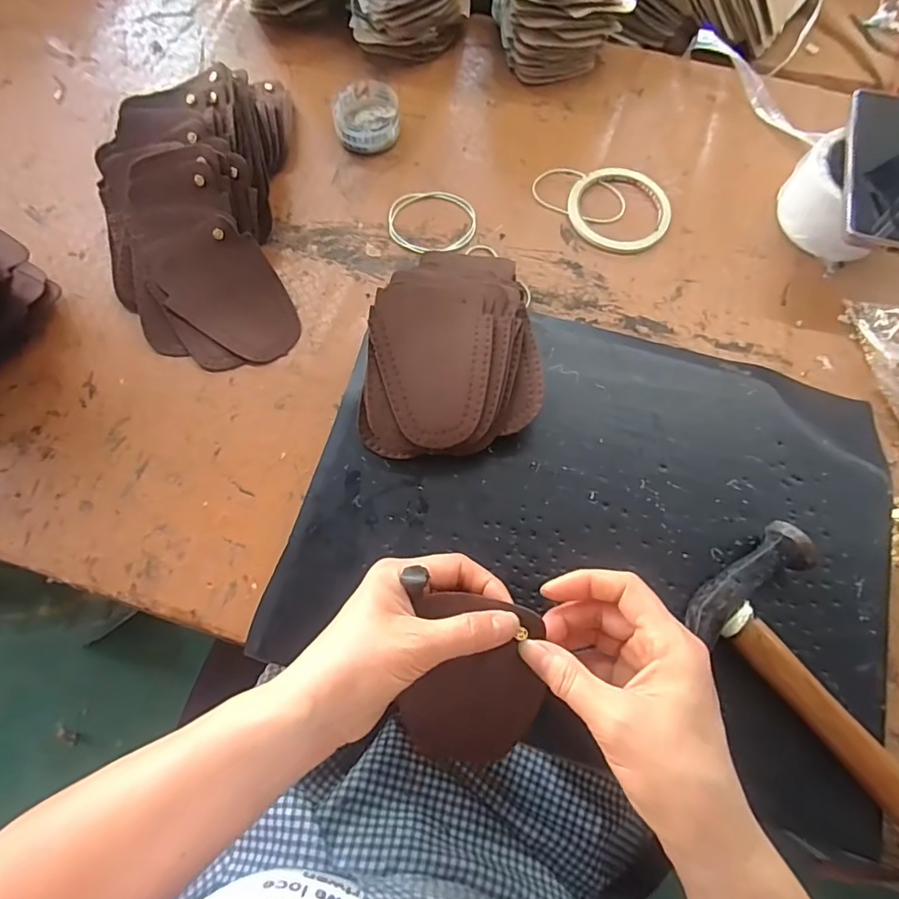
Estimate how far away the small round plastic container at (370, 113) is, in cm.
51.6
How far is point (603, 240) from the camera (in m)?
0.487
